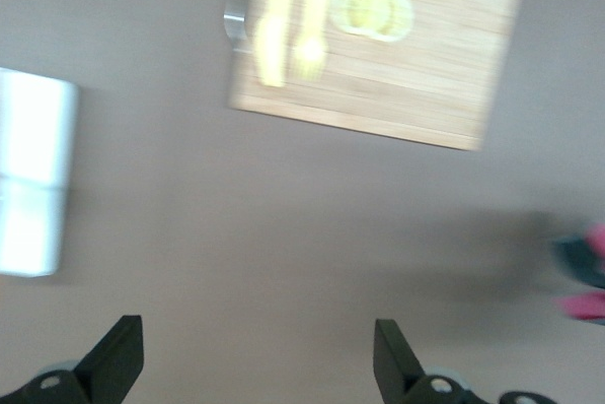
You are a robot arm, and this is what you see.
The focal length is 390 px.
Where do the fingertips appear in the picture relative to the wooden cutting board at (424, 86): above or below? below
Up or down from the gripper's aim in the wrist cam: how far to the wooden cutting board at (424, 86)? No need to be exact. up 0.17 meters
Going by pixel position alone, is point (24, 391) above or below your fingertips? below
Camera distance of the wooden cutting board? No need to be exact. 0.51 meters
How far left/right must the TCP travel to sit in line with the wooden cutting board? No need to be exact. right 0.19 meters
